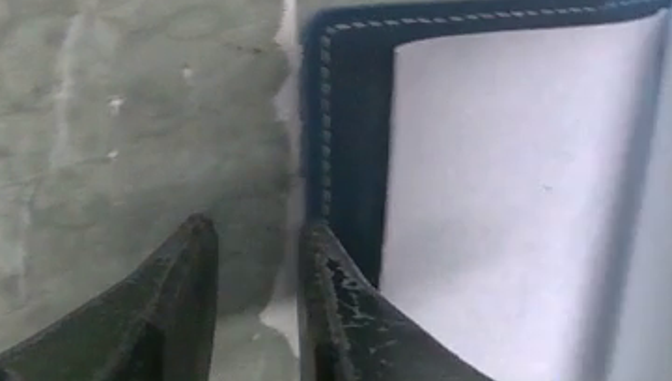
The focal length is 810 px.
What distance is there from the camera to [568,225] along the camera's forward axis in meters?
0.172

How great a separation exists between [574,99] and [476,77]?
0.071ft

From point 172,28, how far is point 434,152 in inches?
2.20

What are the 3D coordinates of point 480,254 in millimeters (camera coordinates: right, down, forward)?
(29, 13, 167)

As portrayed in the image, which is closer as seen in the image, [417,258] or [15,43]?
[15,43]

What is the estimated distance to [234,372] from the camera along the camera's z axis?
0.167 m

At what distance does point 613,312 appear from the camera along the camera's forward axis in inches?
7.16

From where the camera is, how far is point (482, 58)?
155 millimetres

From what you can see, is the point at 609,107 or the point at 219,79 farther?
the point at 609,107

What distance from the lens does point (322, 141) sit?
0.499 ft

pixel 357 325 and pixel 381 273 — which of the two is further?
pixel 381 273

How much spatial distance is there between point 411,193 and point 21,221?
0.240ft

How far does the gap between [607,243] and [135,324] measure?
116 millimetres

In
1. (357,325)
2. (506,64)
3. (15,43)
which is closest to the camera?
(357,325)

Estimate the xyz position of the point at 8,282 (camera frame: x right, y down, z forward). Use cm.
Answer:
(-5.9, 1.7, 14.3)

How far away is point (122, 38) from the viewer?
13.3cm

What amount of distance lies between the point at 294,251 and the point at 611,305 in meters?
0.073

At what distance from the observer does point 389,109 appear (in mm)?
154

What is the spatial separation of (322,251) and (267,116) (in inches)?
1.25

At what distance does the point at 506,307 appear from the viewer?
17.5cm

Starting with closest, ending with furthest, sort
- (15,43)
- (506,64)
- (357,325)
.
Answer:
(357,325), (15,43), (506,64)

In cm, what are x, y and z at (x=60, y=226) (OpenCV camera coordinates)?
(-4.9, 0.6, 14.2)

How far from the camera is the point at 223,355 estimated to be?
0.539 ft
